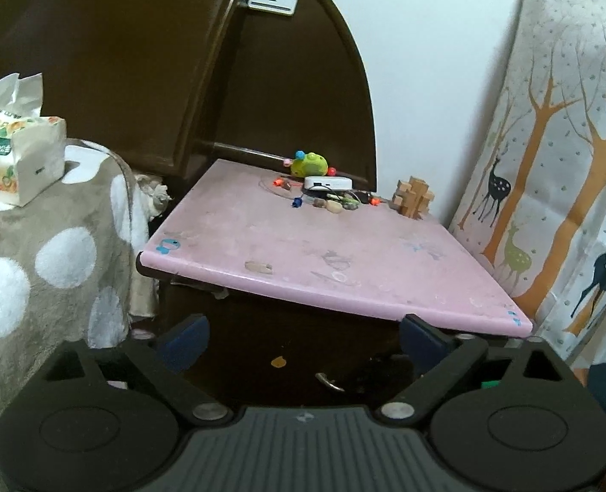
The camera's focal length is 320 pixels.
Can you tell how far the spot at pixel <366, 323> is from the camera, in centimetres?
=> About 31.3 centimetres
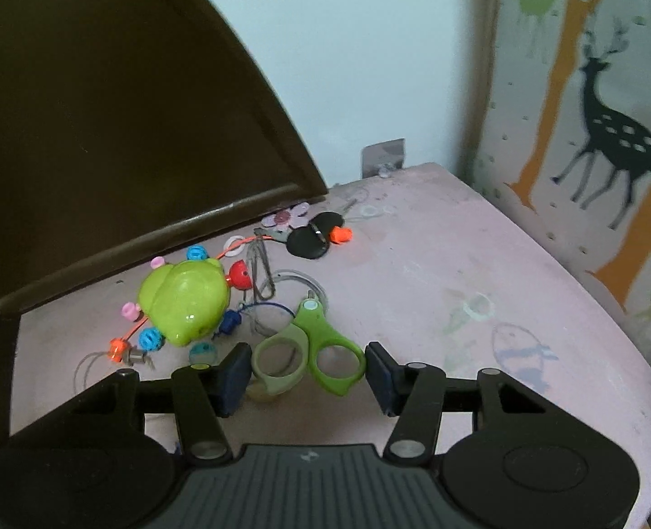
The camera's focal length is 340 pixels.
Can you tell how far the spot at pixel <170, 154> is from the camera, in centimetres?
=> About 21.4 centimetres
